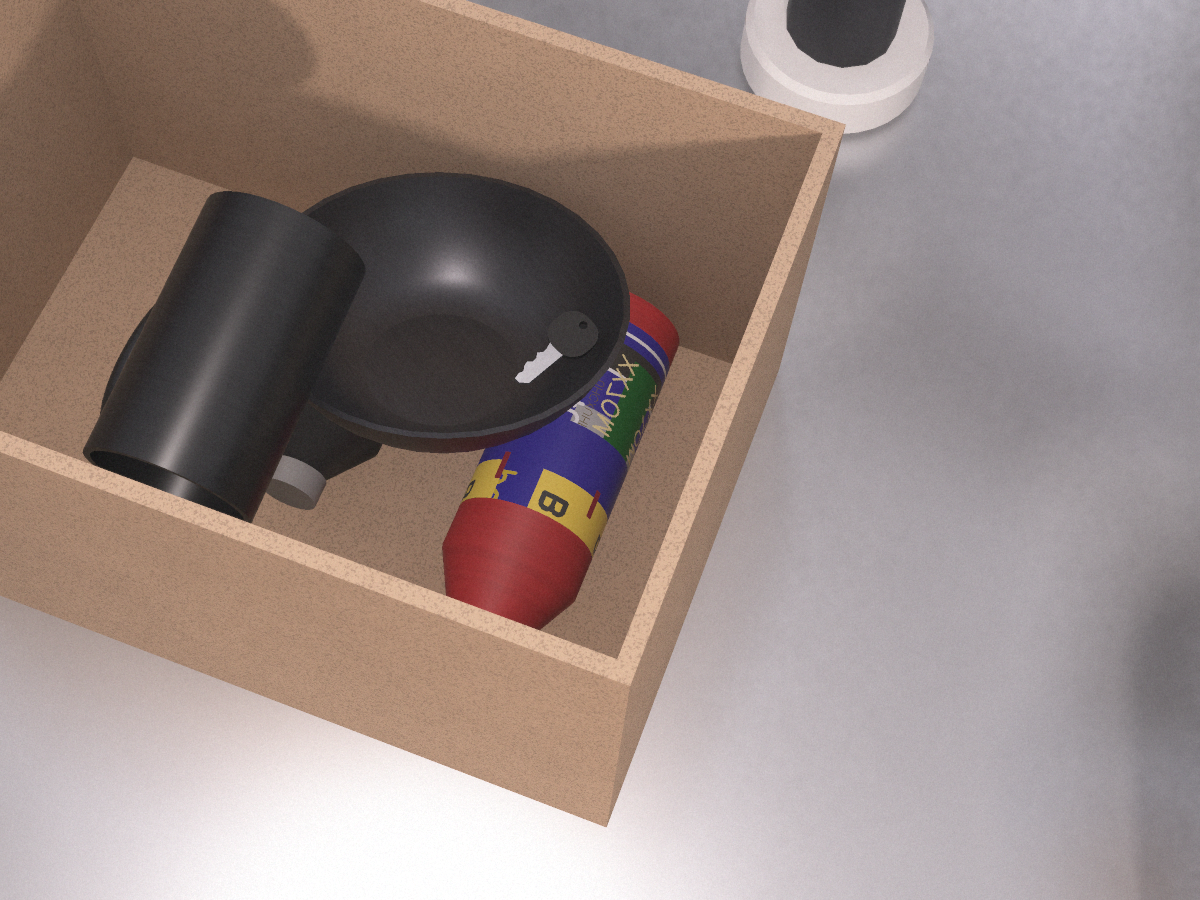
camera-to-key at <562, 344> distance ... 79.6 cm
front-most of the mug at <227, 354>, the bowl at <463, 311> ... the mug
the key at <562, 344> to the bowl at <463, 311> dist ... 7.0 cm
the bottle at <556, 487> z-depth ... 82.7 cm
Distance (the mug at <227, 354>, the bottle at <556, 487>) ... 20.0 cm
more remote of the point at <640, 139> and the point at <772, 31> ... the point at <772, 31>
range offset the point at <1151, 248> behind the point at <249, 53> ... 13.5 cm
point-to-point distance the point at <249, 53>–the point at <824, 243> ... 32.5 cm
